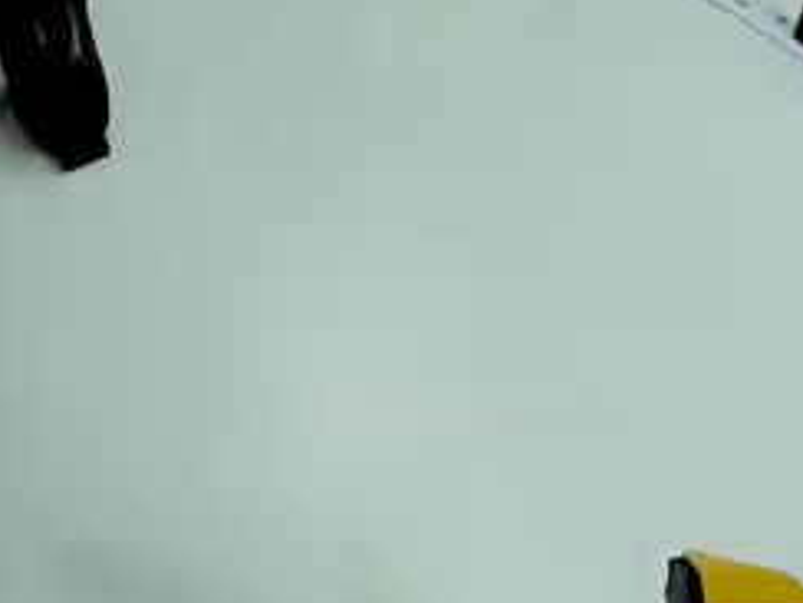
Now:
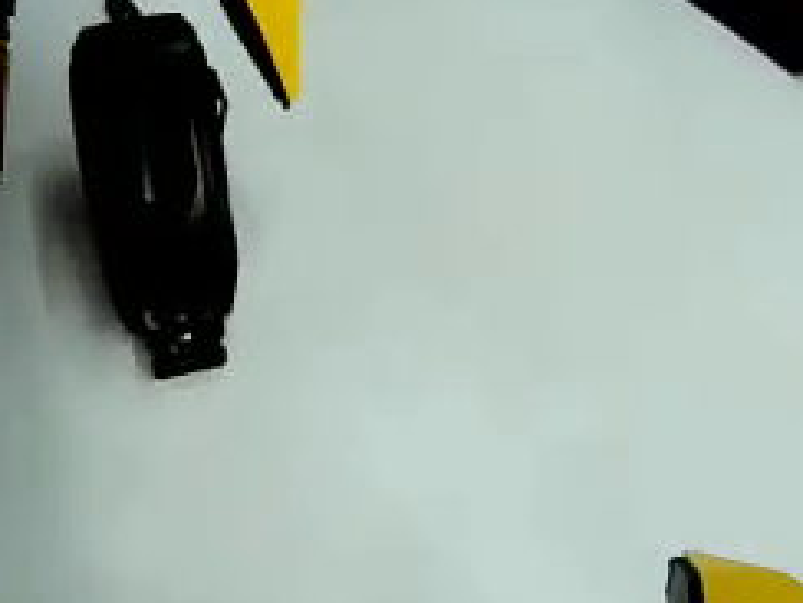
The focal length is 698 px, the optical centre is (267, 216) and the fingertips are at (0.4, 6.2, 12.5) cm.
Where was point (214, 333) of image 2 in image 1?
[101, 136]
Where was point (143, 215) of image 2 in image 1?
[39, 56]
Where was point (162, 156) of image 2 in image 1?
[48, 13]
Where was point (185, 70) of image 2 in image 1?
out of view
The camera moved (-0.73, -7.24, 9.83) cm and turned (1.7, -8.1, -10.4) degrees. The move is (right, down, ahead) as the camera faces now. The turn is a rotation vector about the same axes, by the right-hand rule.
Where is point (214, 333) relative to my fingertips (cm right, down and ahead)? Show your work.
Same point in image 1: (101, 136)
Lens distortion: small
Corrected for the turn = (101, 136) rotated by (-1.7, 8.1, 10.4) degrees = (217, 139)
Parallax in y = 139 − 333 = -194 px
Pixels from centre = 139 − 216 = -77 px
Depth = (focal length × move down − pixels from centre × move ahead) ÷ parallax = (698 × (-7.24) − (-77) × 9.83) ÷ (-194) = (-5053.52 − (-756.91)) ÷ (-194) = -4296.61 ÷ (-194) = 22.1 cm
Right of the camera = (x − centre x) × depth ÷ focal length = (214 − 267) × 22.1 ÷ 698 = -1.7 cm
Down from the camera = (y − centre y) × depth ÷ focal length = (333 − 216) × 22.1 ÷ 698 = 3.7 cm
From the fingertips = (right, down, depth) − fingertips = (-1.7, 3.7, 22.1) − (0.4, 6.2, 12.5) = (-2.1, -2.5, 9.6) cm
If I closed now, would that point be between the fingertips? no
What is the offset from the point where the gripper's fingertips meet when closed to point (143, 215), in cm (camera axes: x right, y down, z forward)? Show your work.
Same point in image 1: (39, 56)
Lens distortion: too large to triangulate
Estimated depth ≈ 21.4 cm
Right of the camera = (x − centre x) × depth ÷ focal length = (143 − 267) × 21.4 ÷ 698 = -3.8 cm
Down from the camera = (y − centre y) × depth ÷ focal length = (215 − 216) × 21.4 ÷ 698 = 0.0 cm
From the fingertips = (right, down, depth) − fingertips = (-3.8, 0.0, 21.4) − (0.4, 6.2, 12.5) = (-4.2, -6.2, 8.9) cm
If I closed now, would that point be between the fingertips? no
